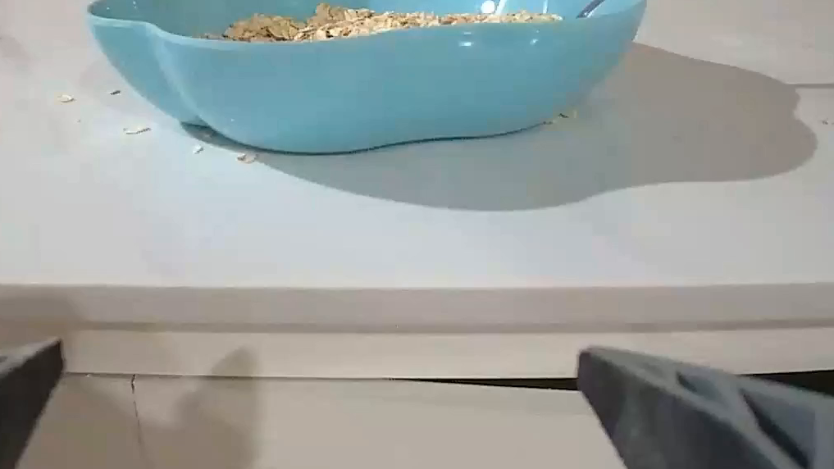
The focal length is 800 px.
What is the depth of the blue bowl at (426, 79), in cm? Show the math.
Actual size ≈ 19.3 cm
Edges: (114, 64), (638, 25)
Size in the image = √((638 - 114)² + (64 - 25)²) = 525 px
Depth = focal length × actual size / size in the image = 800 × 19.3 / 525 = 29.4 cm
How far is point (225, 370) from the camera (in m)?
0.23
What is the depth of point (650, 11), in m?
0.50
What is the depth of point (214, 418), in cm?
23.6
